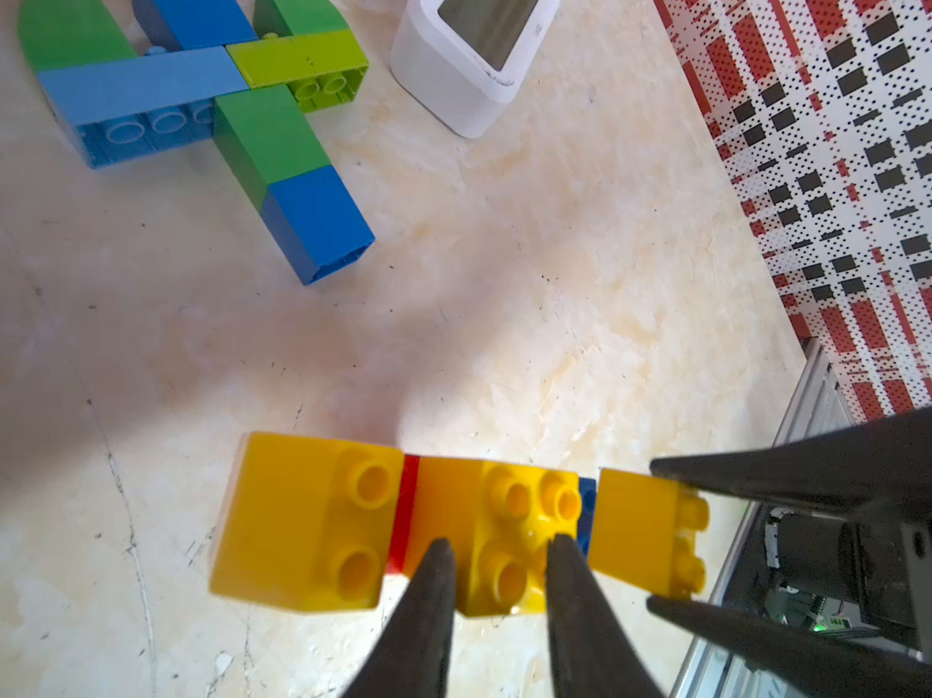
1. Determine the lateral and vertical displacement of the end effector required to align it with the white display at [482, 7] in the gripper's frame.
1.0 cm to the left, then 13.6 cm up
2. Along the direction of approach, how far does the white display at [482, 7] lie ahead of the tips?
~24.6 cm
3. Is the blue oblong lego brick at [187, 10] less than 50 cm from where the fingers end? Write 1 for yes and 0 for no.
1
